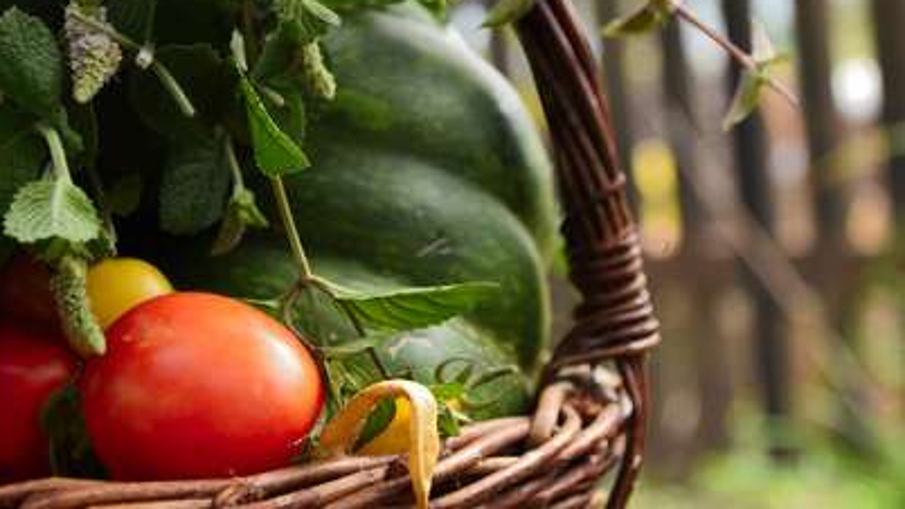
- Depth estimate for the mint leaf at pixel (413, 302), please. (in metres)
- Approximately 0.765 metres.
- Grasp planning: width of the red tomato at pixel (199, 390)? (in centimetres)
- Best guess: 7.3 centimetres.
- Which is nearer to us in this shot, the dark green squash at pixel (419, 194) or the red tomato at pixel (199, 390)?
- That's the red tomato.
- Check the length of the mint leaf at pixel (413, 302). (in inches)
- Roughly 2.0 inches.
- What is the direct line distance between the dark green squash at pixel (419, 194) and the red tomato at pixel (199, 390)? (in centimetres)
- roughly 19.8 centimetres
